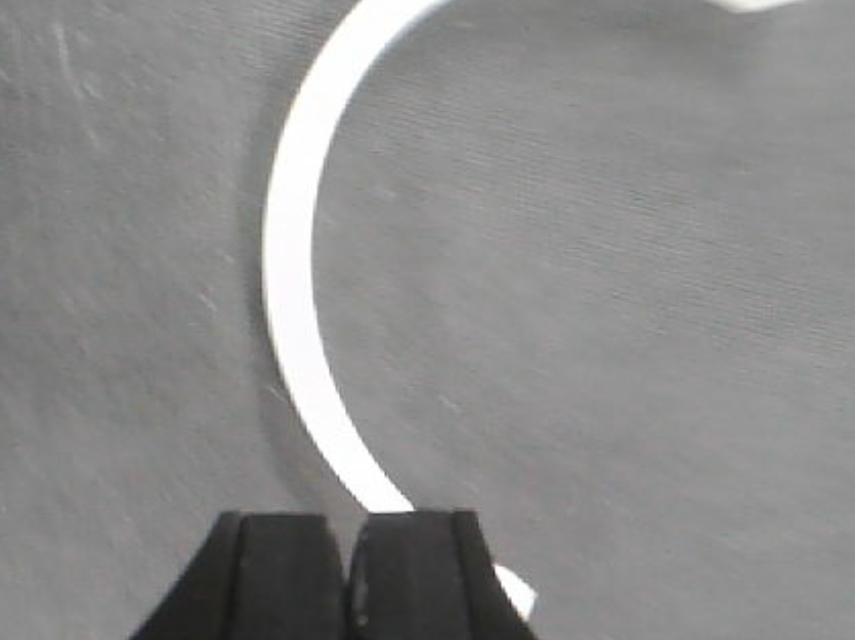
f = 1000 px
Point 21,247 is 0.0 cm above the table.
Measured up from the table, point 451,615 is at 14.9 cm.
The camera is 23.5 cm above the table.
